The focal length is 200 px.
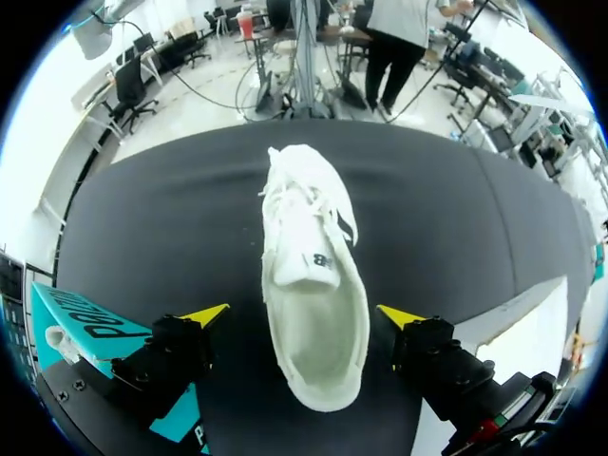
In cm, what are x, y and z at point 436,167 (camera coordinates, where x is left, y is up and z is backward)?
(-24.6, 12.2, -30.0)

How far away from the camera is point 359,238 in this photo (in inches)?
10.03

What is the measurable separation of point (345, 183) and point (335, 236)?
0.503 feet

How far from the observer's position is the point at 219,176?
29.7cm

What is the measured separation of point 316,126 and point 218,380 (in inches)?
17.07

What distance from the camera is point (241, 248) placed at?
0.25 meters

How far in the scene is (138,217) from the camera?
0.28 metres

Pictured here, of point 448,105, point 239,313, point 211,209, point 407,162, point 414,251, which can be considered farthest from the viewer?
point 448,105

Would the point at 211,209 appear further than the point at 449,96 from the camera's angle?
No

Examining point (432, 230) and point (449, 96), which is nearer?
point (432, 230)

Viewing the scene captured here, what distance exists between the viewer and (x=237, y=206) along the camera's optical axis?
10.85 inches

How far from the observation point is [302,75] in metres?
0.78

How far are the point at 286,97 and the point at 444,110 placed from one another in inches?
75.59

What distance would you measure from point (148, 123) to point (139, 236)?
247.4cm

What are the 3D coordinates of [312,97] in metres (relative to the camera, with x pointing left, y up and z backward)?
(-0.044, 0.763, -0.941)

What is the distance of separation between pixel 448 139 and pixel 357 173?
282 mm

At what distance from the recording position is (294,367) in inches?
4.85

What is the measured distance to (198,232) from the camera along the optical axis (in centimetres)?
26.3

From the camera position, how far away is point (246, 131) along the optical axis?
13.21 inches

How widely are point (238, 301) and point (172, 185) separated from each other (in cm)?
24.0

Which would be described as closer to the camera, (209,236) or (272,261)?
(272,261)

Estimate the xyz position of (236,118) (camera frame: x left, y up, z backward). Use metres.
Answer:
(0.596, 1.005, -1.477)

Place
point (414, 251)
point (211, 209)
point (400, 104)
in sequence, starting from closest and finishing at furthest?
point (414, 251)
point (211, 209)
point (400, 104)
